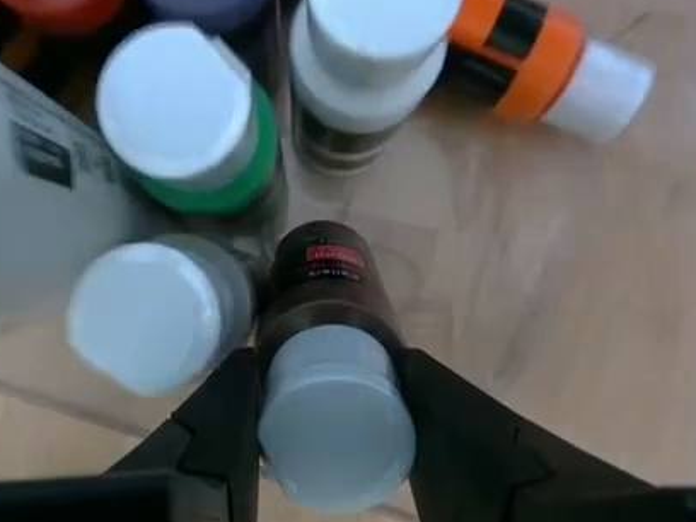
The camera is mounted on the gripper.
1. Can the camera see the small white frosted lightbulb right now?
no
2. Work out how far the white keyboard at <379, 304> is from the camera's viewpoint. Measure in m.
I can't answer that: there isn't a white keyboard in the photo.
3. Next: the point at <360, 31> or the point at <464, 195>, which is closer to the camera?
The point at <360, 31>, it seems.
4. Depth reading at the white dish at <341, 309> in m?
I can't see the white dish here.
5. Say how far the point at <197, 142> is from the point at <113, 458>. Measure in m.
0.15 m or so.
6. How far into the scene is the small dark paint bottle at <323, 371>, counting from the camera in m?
About 0.08 m from the camera.
